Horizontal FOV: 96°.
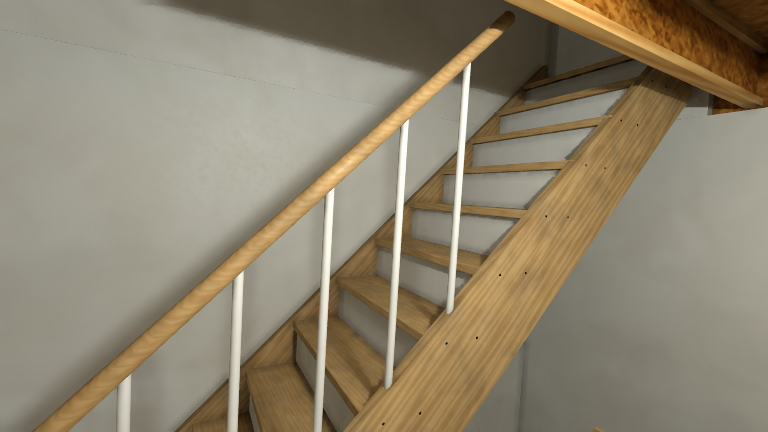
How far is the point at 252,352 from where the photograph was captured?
171.4 centimetres

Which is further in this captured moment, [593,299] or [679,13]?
[593,299]

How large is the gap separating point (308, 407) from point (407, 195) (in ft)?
3.92

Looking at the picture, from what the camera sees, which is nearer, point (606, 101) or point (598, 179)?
point (598, 179)

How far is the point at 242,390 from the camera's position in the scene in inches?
65.61

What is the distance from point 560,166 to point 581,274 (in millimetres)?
1183

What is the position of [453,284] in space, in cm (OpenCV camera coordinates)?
(22.4, 22.0, 112.8)

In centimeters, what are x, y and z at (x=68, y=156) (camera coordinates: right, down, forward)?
(-120.3, -22.7, 133.7)

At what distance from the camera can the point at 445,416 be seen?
1.14m

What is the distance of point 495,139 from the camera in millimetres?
2036

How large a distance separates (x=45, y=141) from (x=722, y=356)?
304.8cm

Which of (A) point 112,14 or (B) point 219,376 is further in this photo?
(B) point 219,376

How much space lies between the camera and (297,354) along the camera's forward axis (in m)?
1.76

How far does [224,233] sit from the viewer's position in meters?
1.61

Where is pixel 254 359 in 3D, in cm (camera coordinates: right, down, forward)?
(-62.1, 68.8, 168.2)

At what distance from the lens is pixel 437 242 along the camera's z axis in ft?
6.00

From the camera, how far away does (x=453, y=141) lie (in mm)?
2201

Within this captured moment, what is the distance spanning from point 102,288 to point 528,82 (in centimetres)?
265.8

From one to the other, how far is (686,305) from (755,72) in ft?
3.76

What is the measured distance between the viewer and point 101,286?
1.41 meters

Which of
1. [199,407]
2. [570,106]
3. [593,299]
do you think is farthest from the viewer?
[593,299]

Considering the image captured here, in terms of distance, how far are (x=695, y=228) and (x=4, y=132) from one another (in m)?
3.00

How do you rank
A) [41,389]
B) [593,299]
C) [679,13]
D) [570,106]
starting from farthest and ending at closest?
[593,299]
[570,106]
[41,389]
[679,13]
